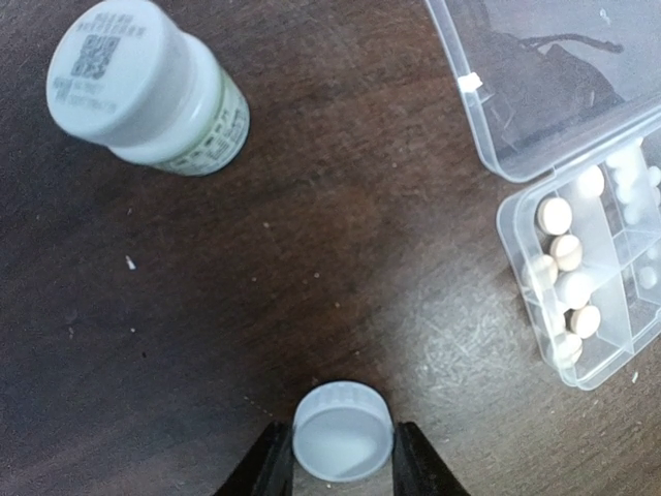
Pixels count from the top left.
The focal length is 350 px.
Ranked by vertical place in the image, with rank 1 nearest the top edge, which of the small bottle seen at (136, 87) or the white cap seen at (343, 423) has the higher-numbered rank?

the white cap

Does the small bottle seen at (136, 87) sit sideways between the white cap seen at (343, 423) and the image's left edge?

yes

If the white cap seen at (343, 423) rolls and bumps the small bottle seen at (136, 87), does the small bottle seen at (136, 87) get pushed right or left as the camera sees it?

left

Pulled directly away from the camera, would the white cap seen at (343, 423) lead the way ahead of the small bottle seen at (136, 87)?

yes

